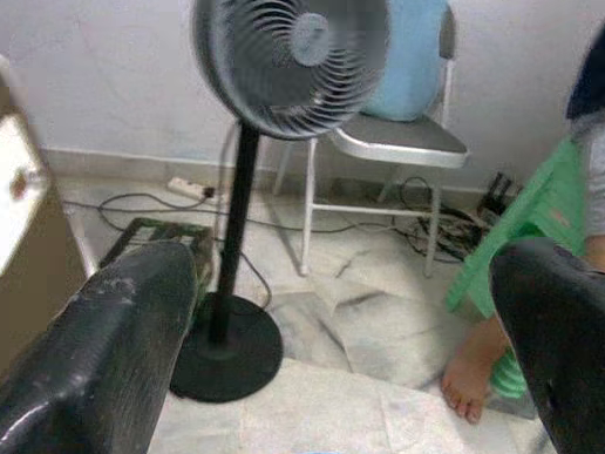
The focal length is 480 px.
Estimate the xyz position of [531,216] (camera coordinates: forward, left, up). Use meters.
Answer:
(1.091, -0.532, 0.024)

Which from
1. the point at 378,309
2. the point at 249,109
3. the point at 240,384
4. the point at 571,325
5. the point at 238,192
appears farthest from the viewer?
the point at 378,309

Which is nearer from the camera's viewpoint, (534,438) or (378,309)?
(534,438)

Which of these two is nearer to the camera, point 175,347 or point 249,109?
point 175,347

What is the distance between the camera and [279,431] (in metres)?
0.890

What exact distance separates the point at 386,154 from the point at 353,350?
1.520 ft

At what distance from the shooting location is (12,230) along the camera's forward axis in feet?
0.858

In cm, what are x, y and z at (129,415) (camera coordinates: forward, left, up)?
(6.8, 2.5, -2.7)

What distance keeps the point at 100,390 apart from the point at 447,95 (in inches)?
56.33

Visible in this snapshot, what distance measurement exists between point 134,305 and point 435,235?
136.6 cm

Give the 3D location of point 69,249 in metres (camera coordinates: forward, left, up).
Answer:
(0.337, 0.164, -0.016)

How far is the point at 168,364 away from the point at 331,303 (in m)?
1.129

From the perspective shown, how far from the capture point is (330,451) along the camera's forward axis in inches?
34.64

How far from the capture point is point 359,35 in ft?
2.052

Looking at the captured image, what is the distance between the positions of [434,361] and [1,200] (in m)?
1.043

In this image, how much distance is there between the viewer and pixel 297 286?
3.992 feet

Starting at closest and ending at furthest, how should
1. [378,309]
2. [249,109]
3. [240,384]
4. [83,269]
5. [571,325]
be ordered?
1. [571,325]
2. [83,269]
3. [249,109]
4. [240,384]
5. [378,309]

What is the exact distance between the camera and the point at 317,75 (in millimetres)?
614

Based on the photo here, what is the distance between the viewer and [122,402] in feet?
0.214

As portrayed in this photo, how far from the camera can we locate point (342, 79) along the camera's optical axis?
0.640m

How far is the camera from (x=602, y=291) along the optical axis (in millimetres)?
71

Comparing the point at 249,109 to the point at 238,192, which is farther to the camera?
the point at 238,192

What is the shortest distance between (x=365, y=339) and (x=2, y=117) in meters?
0.969
